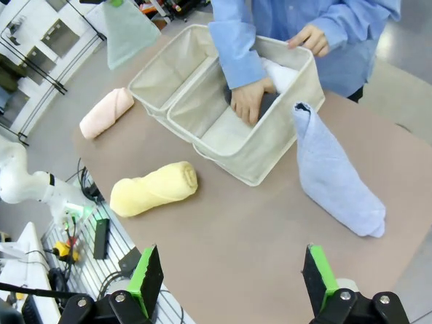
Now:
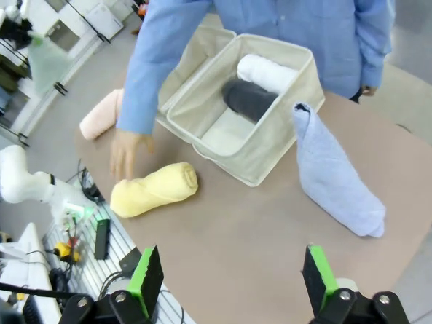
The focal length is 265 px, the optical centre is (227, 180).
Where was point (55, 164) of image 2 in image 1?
[53, 163]
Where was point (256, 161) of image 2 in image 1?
[256, 160]
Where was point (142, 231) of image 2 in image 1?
[141, 231]
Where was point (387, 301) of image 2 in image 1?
on the gripper
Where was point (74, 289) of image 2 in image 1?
[73, 289]
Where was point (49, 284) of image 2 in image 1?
[48, 284]
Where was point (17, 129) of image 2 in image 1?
[16, 129]
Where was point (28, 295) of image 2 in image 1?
[27, 295]
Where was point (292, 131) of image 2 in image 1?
[293, 131]
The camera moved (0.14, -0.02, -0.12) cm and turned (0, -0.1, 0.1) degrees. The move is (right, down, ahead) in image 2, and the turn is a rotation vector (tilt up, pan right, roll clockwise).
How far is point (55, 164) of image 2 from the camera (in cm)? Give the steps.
In image 1: (53, 163)
Lens distortion: too large to triangulate
Estimated depth ≈ 271.6 cm
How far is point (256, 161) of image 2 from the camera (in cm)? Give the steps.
In image 1: (256, 160)
Lens distortion: small
Corrected for the turn = (256, 160) rotated by (0, 0.1, -0.1) degrees = (256, 160)
Parallax in y = 160 - 161 = -1 px, too small to triangulate
Estimated depth ≈ 50.0 cm
